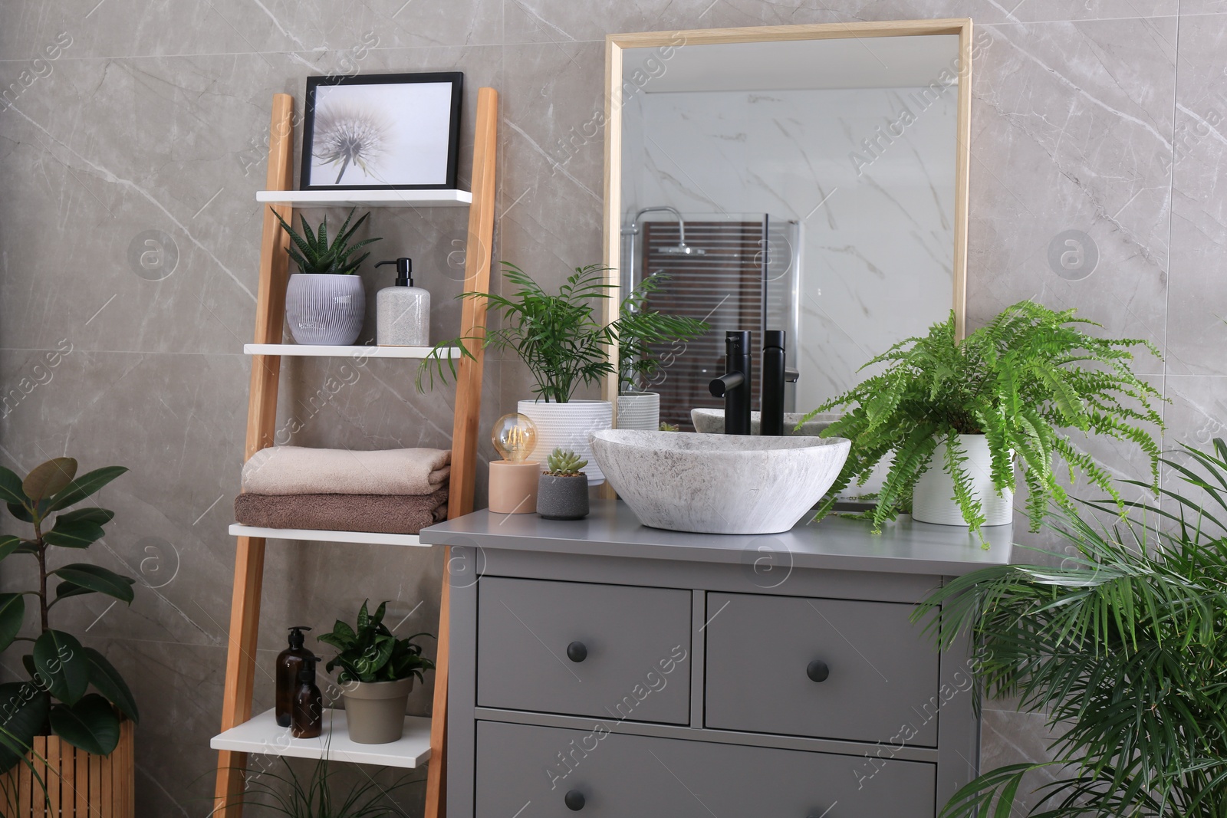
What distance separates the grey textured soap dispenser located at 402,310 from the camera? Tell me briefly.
About 2.35 m.
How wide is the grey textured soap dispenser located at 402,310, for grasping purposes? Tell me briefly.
My estimate is 0.10 m.
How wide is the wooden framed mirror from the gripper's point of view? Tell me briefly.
0.65 m
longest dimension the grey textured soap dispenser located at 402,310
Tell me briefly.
I'd put the grey textured soap dispenser located at 402,310 at 0.16 m.
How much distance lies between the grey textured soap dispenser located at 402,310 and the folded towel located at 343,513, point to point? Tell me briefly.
About 0.37 m, straight-line.
